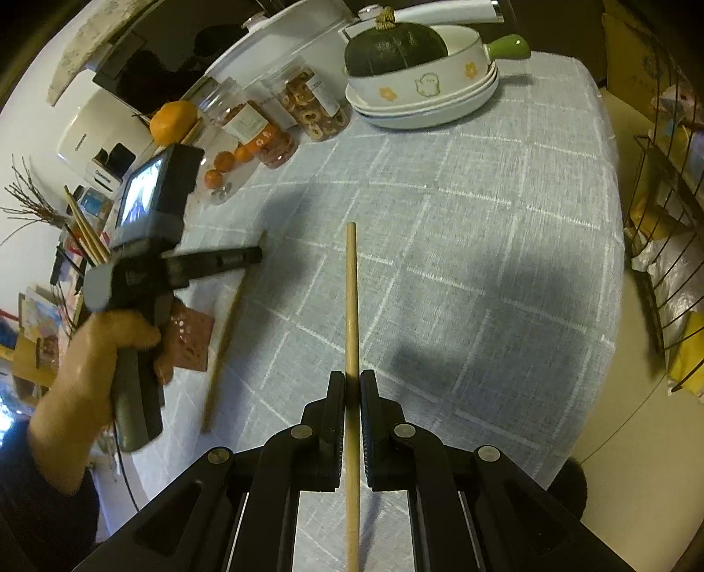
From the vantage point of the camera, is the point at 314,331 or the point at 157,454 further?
the point at 157,454

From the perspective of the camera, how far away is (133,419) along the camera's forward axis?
12.5 cm

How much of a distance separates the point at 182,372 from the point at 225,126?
32.2 cm

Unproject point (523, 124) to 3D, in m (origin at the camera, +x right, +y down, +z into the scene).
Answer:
(0.154, -0.168, 0.167)

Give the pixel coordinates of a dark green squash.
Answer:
[397, 44]

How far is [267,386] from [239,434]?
5.9 centimetres

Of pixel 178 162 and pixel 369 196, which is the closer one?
pixel 178 162

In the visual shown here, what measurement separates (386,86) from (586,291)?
221 mm

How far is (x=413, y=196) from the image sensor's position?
7.96 inches

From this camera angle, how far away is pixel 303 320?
219mm

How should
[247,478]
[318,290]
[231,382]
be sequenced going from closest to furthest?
[247,478], [318,290], [231,382]

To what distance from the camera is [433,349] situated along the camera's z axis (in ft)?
0.528

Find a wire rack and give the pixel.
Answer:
(661, 264)

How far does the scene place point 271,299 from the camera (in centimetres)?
24.6

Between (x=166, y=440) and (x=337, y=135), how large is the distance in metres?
0.470

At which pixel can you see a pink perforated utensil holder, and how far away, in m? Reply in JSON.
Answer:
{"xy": [194, 338], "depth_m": 0.263}

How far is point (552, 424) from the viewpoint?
0.362 ft

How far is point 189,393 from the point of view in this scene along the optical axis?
0.276 metres

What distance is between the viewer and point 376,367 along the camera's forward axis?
17.6 centimetres

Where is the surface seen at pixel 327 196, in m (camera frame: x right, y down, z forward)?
(-0.027, -0.113, 0.254)
